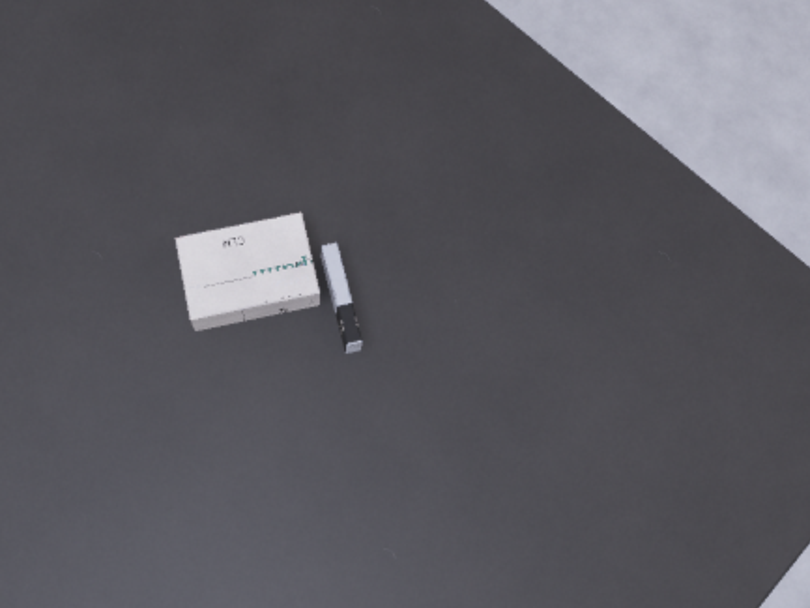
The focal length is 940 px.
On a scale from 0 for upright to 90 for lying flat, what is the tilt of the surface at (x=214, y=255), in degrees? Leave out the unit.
90
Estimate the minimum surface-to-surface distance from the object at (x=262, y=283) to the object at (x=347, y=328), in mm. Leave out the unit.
6
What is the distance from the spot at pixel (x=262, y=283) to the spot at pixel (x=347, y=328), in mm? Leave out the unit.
45
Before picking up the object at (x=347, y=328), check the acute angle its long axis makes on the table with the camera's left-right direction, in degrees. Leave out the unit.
75
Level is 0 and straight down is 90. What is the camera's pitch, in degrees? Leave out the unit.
73
